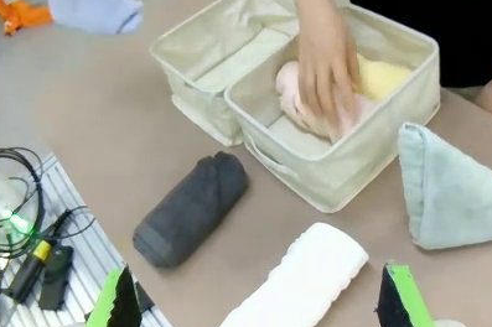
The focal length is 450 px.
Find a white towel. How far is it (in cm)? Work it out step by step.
Pixel: (272, 322)
Edge pixels: (267, 278), (316, 322)
Span in the image = √((316 - 267)² + (322 - 278)²) = 66 px
Physical span ≈ 8.3 cm
Depth = focal length × physical span / span in the image = 450 × 8.3 / 66 = 56.6 cm
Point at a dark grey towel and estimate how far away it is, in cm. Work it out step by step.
Pixel: (201, 201)
Edge pixels: (146, 258), (239, 161)
Span in the image = √((239 - 146)² + (258 - 161)²) = 134 px
Physical span ≈ 20.6 cm
Depth = focal length × physical span / span in the image = 450 × 20.6 / 134 = 69.2 cm
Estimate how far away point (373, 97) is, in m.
0.674
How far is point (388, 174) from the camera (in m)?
0.678
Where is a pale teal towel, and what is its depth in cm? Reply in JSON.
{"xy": [462, 202], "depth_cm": 51.3}
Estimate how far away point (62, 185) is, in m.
1.054
